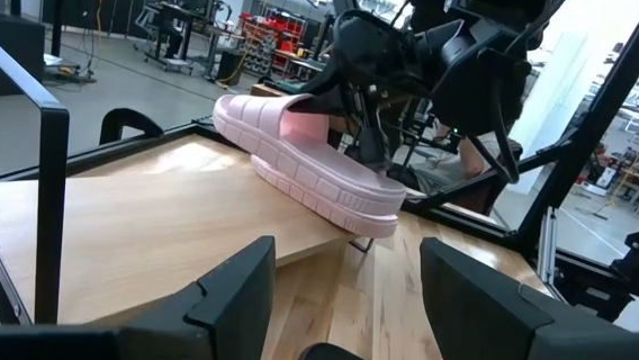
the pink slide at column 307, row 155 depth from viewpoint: 415 millimeters
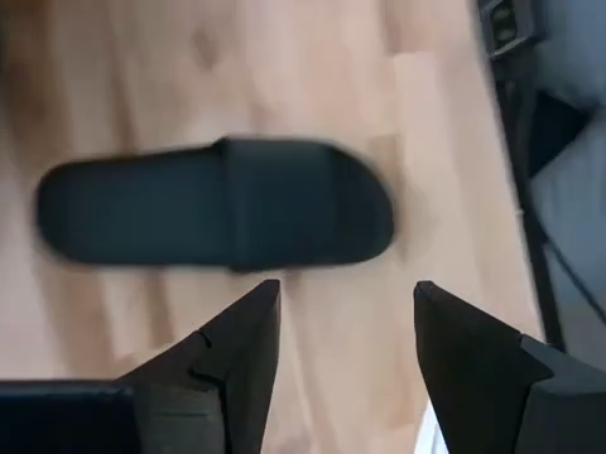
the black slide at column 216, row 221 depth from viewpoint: 304 millimeters
